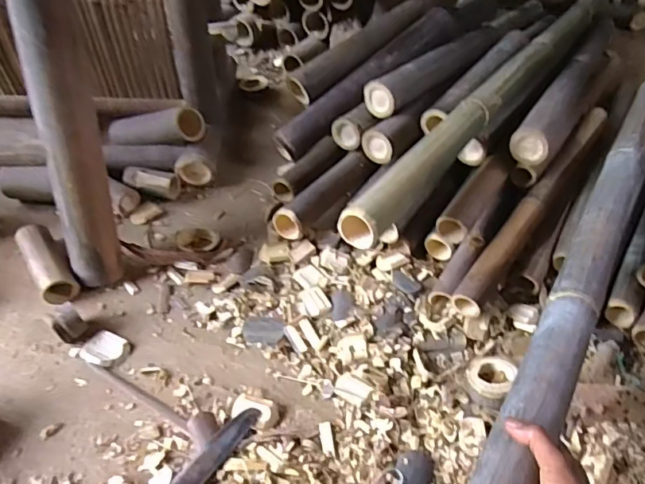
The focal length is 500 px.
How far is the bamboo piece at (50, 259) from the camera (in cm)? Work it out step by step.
Endpoints: (26, 224), (65, 303)
Actual size ≈ 14.7 cm
Size in the image = √((65 − 26)² + (303 − 224)²) = 88 px
Distance = focal length × actual size / size in the image = 500 × 14.7 / 88 = 83.5 cm
